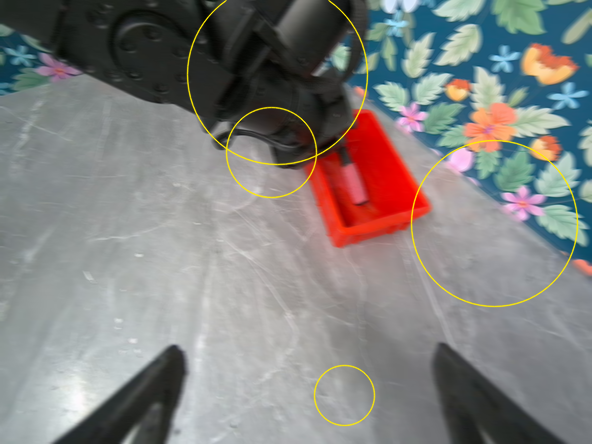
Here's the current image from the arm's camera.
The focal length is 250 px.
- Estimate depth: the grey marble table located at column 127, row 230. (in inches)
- Approx. 12.6 inches.
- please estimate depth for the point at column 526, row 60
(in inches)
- Approx. 13.4 inches.
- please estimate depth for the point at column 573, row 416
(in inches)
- Approx. 11.3 inches.
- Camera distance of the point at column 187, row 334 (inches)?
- Approx. 10.7 inches.
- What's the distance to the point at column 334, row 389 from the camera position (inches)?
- Approx. 10.5 inches.
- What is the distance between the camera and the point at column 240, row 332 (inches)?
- Approx. 11.0 inches.
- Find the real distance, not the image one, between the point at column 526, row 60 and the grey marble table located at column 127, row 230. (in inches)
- Approx. 22.9 inches.
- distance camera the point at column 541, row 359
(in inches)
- Approx. 12.4 inches.
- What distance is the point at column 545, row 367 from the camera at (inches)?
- Approx. 12.2 inches.
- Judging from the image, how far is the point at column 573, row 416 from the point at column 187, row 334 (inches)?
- Approx. 17.7 inches.
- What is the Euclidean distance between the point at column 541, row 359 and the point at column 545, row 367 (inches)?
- Approx. 0.3 inches.
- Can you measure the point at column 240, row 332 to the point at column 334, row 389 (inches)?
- Approx. 4.6 inches.
